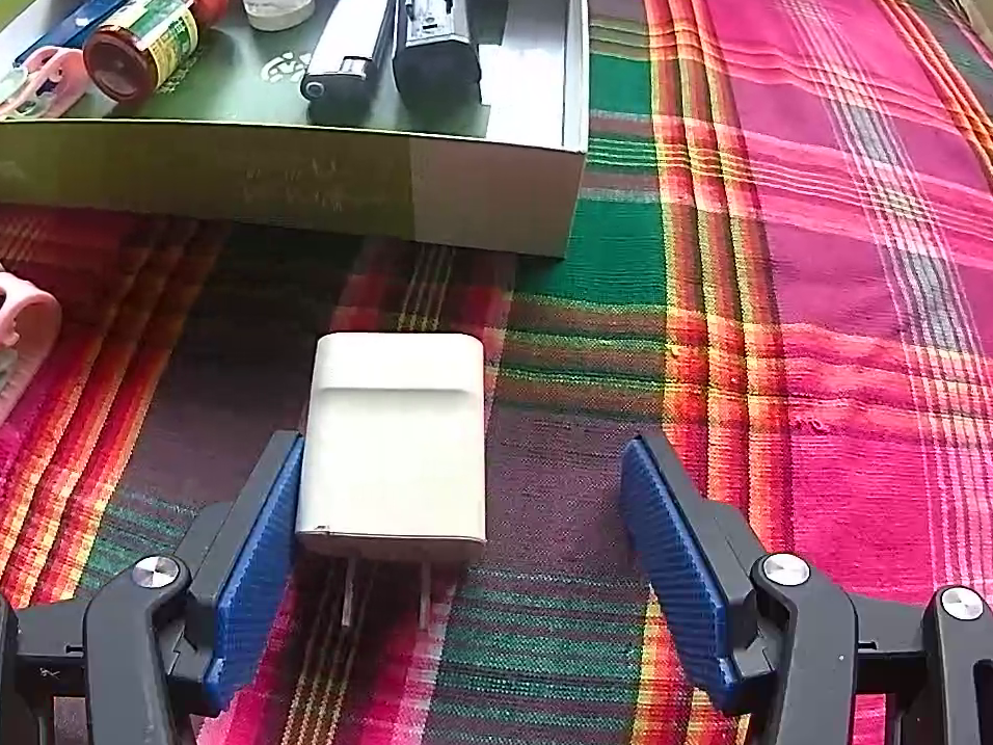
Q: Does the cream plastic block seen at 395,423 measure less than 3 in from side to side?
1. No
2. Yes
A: 2
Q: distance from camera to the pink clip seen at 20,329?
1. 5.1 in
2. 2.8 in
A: 1
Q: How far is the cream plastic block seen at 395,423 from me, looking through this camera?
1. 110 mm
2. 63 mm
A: 1
